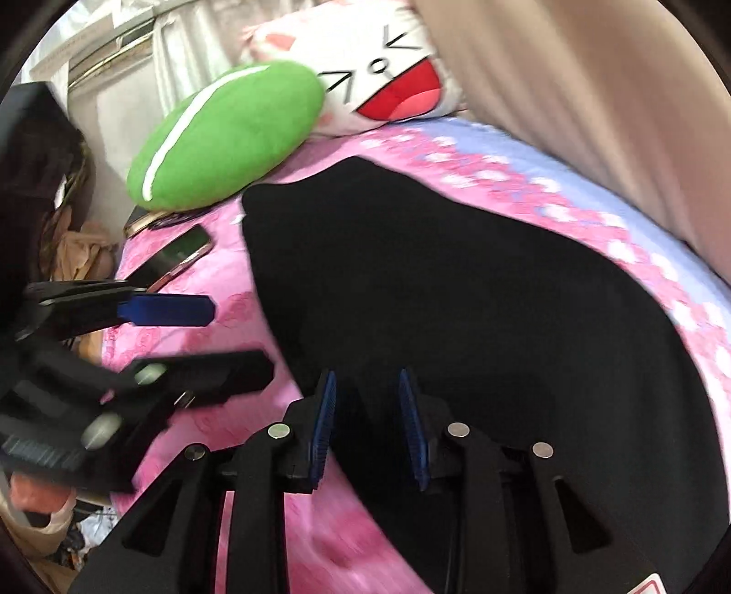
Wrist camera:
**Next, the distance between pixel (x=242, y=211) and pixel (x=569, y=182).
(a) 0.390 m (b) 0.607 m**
a

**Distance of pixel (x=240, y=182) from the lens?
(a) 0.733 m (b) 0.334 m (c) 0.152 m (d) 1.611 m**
b

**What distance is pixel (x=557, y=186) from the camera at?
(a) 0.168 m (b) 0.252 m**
b

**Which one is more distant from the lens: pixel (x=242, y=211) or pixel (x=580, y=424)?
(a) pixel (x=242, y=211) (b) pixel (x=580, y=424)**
a

